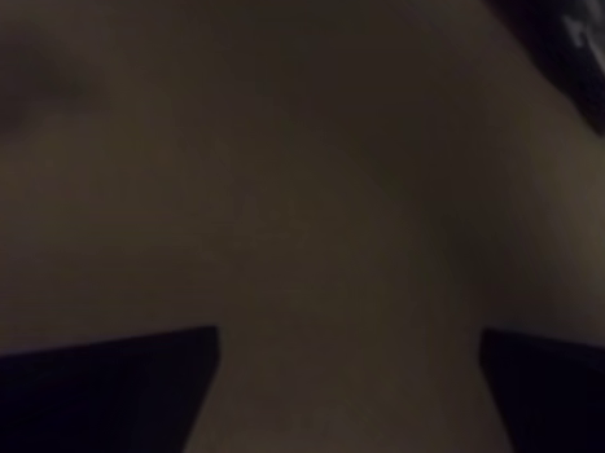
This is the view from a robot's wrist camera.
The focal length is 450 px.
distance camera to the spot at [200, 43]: 13.6 in.
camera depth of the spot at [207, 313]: 10.3 in.
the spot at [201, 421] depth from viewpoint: 9.1 in.
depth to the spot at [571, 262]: 14.9 in.
